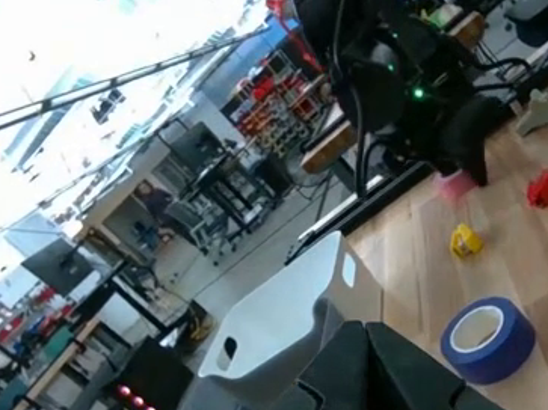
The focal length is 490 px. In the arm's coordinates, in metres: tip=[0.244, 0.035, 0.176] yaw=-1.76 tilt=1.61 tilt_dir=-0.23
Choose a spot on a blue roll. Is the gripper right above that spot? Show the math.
Blue roll: at (488, 339)
Going straight down, the gripper lands: below the picture
Error right in the picture ≈ 0.017 m
Error up in the picture ≈ 0.212 m
Picture right, in the arm's axes = (cos(yaw), sin(yaw)) = (cos(-1.76), sin(-1.76)) = (-0.188, -0.982)
Picture up, in the arm's axes = (-sin(yaw), cos(yaw)) = (0.982, -0.188)
Move = error right * picture right + error up * picture up = 0.017 * (-0.188, -0.982) + 0.212 * (0.982, -0.188) = (0.205, -0.057) m
Goal = tip + move = (0.244, 0.035) + (0.205, -0.057) = (0.449, -0.022) m
Length of the move = sqrt(0.205^2 + (-0.057)^2) = 0.213 m
Lined up (within 0.02 m)? 0.213 >= 0.02, so no
